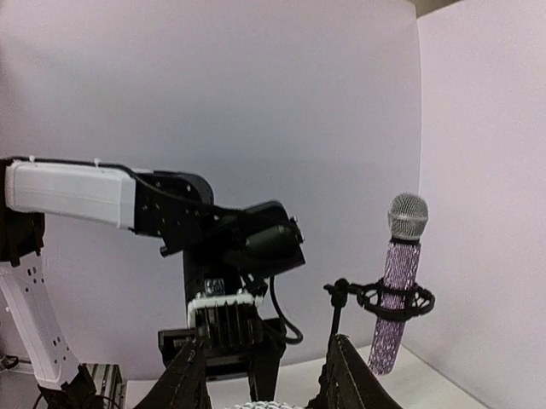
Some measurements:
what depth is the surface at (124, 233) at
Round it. 50 centimeters.
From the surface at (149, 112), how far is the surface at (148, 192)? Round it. 31 centimeters.
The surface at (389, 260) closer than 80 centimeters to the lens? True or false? True.
